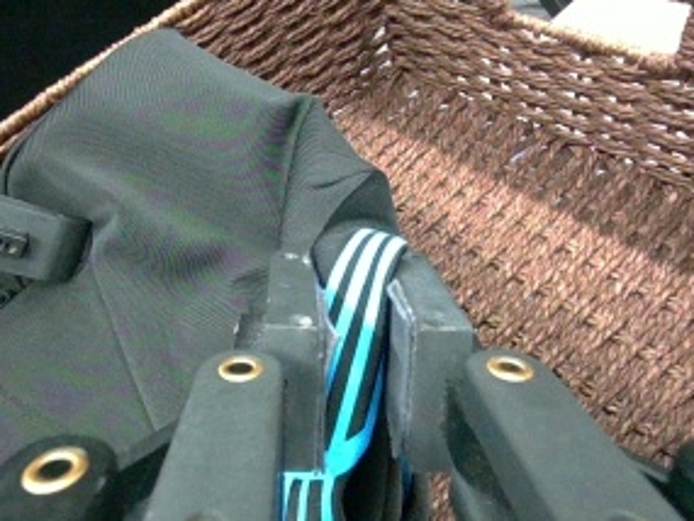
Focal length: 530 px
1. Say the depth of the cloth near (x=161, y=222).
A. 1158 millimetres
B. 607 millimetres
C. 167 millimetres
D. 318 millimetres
C
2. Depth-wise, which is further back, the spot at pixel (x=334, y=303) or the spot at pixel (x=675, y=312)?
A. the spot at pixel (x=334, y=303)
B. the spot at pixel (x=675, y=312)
B
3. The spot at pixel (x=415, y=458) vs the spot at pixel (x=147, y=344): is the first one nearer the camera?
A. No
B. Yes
B
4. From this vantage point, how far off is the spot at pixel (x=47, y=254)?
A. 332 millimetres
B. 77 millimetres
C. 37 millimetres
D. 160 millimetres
D
